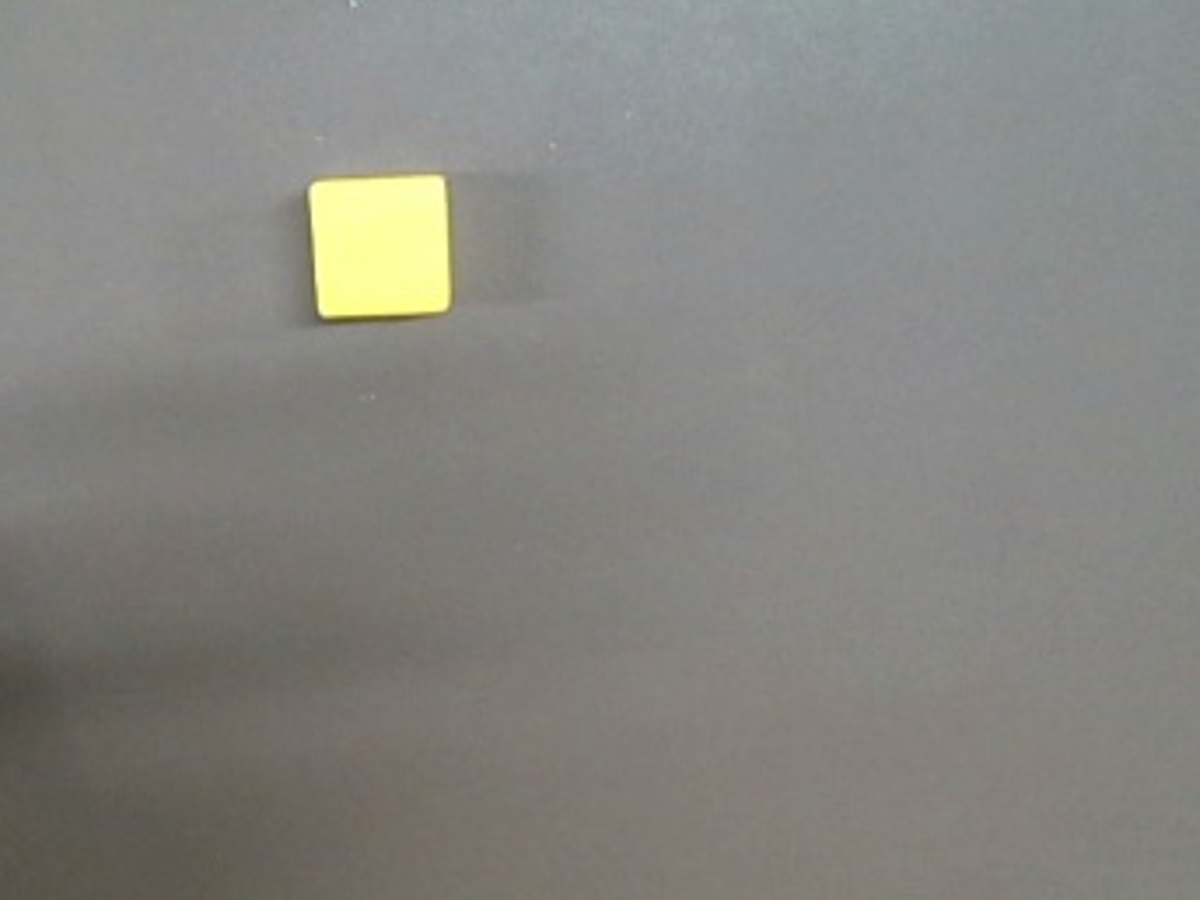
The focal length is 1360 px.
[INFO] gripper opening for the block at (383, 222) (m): 0.050
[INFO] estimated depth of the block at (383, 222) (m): 0.490
